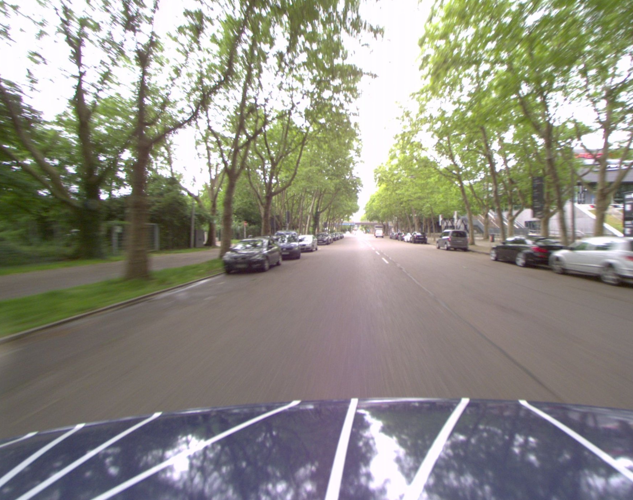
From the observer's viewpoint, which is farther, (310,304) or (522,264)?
(522,264)

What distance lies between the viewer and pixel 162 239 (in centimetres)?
2858

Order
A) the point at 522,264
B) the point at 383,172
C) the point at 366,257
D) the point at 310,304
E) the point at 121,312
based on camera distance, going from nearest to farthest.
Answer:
the point at 310,304
the point at 121,312
the point at 522,264
the point at 366,257
the point at 383,172

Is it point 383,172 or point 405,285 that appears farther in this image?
point 383,172

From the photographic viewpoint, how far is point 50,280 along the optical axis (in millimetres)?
12959

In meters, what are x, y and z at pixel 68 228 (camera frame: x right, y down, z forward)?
(-19.14, -1.74, 28.43)

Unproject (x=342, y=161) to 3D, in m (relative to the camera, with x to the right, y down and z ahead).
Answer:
(3.74, -11.58, 42.14)

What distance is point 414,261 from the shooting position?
16.2 m

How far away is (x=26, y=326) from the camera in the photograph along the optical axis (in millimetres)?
7054

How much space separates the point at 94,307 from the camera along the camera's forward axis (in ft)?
28.0

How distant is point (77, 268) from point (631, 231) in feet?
187

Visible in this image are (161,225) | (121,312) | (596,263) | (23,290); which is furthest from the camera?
(161,225)

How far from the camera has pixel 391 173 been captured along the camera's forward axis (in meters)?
54.4

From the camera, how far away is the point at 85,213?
1878 cm

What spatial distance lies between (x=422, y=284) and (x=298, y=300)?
12.0 feet

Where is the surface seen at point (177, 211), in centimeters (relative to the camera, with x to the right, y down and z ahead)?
(-1176, -339, 2999)

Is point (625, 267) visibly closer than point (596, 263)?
Yes

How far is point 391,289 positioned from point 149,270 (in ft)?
26.0

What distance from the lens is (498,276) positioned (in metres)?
10.7

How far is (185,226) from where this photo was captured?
3033cm

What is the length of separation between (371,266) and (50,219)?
2740 cm

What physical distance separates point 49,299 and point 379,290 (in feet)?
27.2

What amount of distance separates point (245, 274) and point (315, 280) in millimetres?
3985
